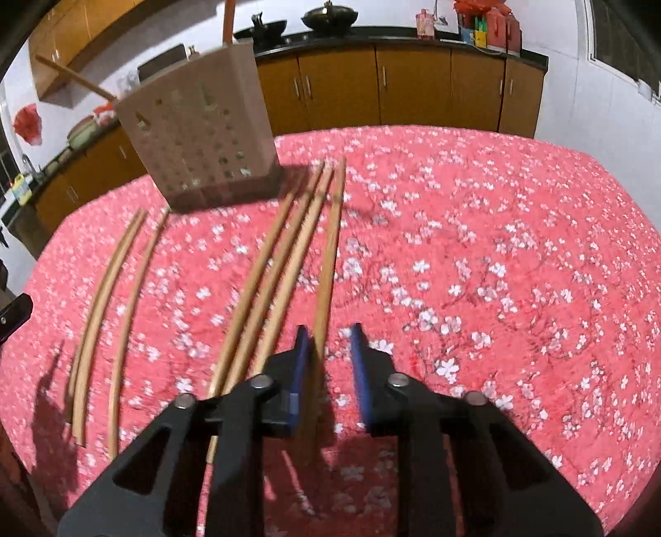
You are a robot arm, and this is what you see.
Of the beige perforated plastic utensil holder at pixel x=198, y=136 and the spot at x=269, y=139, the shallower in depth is the beige perforated plastic utensil holder at pixel x=198, y=136.
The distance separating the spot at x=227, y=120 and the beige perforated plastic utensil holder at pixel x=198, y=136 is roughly 1.2 inches.
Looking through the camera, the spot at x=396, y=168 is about 9.0 inches away.
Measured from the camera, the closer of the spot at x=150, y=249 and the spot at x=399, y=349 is the spot at x=399, y=349.
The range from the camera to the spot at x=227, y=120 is 6.2 inches.
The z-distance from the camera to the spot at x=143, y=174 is 47.4 inches.
